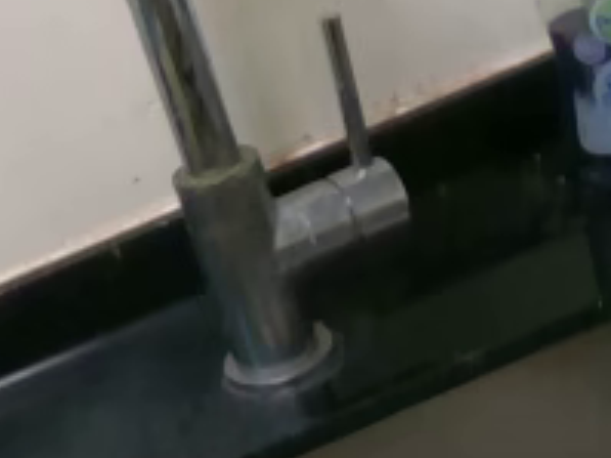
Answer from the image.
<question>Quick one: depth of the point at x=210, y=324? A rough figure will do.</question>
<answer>411 millimeters</answer>
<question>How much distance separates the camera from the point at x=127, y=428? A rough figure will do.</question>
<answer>368 millimeters</answer>
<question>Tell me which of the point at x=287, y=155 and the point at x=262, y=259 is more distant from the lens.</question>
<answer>the point at x=287, y=155</answer>
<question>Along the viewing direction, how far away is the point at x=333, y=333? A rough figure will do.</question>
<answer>385 millimeters</answer>
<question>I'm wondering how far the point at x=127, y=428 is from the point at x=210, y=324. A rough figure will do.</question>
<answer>62 millimeters</answer>
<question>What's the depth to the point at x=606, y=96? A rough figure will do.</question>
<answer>420 millimeters</answer>
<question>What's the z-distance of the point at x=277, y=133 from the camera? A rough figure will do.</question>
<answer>441 millimeters</answer>
